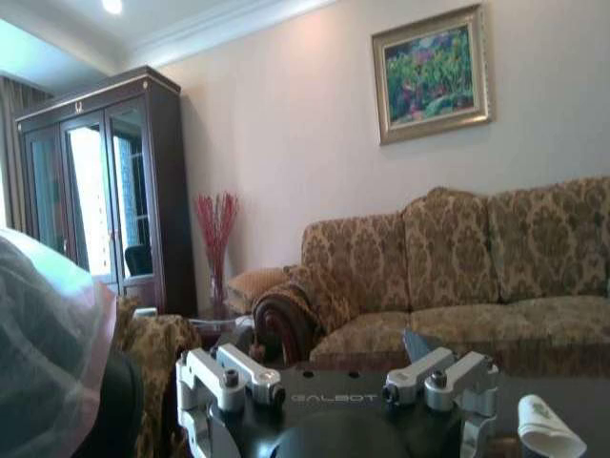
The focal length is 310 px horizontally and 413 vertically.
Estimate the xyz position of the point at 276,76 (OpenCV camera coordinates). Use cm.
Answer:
(-27.7, -101.9, 267.5)

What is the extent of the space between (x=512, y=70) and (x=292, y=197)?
1.773 m

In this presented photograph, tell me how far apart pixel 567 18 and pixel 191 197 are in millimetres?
3095

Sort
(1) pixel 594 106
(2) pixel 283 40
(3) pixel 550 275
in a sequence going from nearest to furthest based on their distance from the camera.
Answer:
1. (3) pixel 550 275
2. (1) pixel 594 106
3. (2) pixel 283 40

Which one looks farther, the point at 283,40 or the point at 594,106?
the point at 283,40

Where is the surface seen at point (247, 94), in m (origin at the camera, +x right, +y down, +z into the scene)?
(-0.547, -0.927, 2.750)

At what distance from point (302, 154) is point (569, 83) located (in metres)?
1.918

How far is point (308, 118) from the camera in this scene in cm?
259.9

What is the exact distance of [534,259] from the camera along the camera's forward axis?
1843 mm

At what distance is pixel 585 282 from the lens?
5.746 ft

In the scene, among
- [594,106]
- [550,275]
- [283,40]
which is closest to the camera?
[550,275]

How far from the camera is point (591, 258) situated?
5.775 feet

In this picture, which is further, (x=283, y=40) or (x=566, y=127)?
(x=283, y=40)

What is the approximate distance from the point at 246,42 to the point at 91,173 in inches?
64.82

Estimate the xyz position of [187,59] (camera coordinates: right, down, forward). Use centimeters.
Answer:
(-115.6, -124.1, 292.6)

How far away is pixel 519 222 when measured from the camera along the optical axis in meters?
1.903

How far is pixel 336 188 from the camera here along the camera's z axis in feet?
8.320

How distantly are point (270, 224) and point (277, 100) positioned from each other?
80.5 centimetres

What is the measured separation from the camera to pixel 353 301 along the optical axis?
6.922ft

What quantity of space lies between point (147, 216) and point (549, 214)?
290.2 centimetres

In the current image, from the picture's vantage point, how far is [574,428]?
2.053 ft

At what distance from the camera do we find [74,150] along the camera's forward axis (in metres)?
2.821

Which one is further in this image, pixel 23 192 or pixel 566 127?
pixel 23 192
